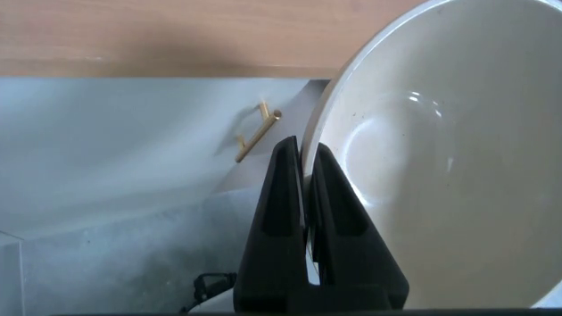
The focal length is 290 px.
Query: whats closer to the camera point 484,273 or point 169,114
Result: point 484,273
Query: whats closer to the camera point 183,155 or the bowl at 433,159
Result: bowl at 433,159
Query: whats closer to the camera point 88,203 or point 256,36
Result: point 256,36
Query: whats closer to the camera point 426,26 or point 393,163
Result: point 426,26
